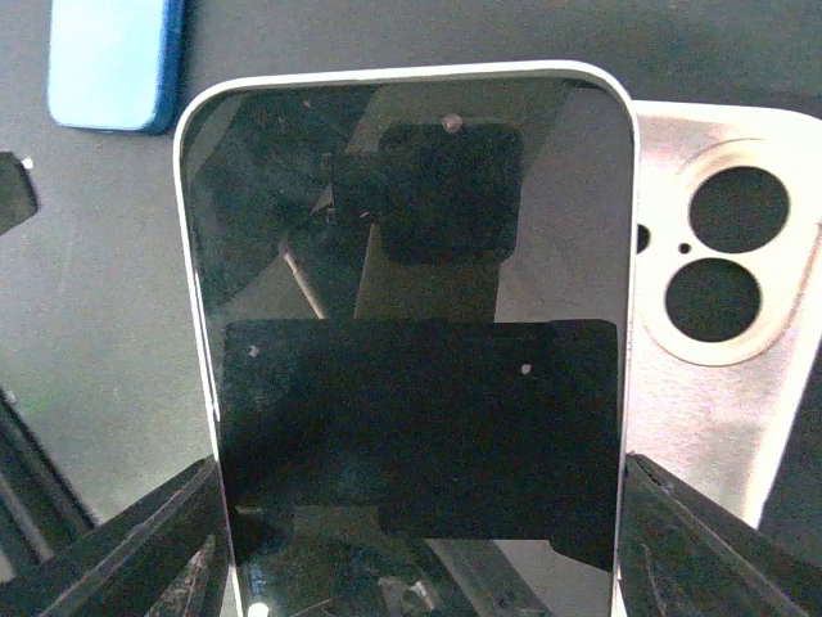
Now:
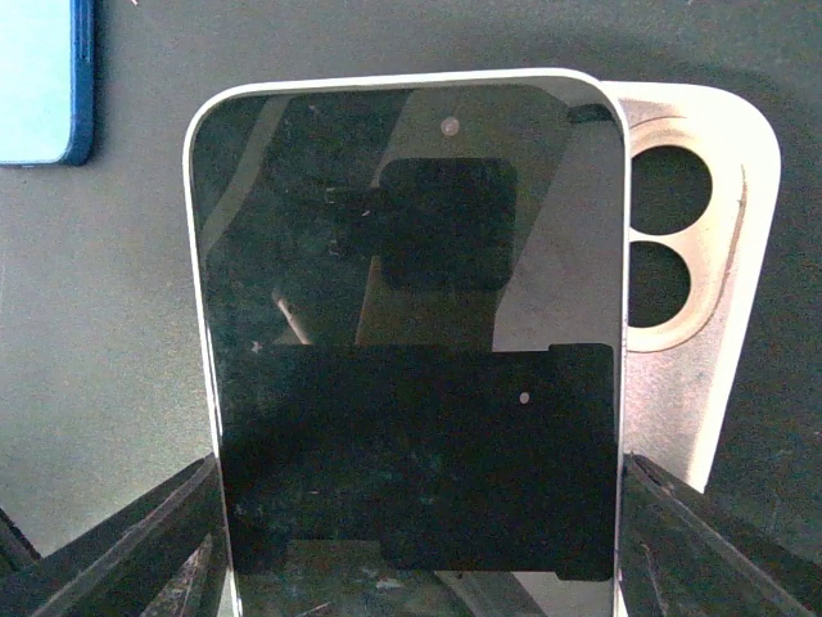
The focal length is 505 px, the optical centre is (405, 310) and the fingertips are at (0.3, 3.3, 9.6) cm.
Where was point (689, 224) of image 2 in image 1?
[762, 243]
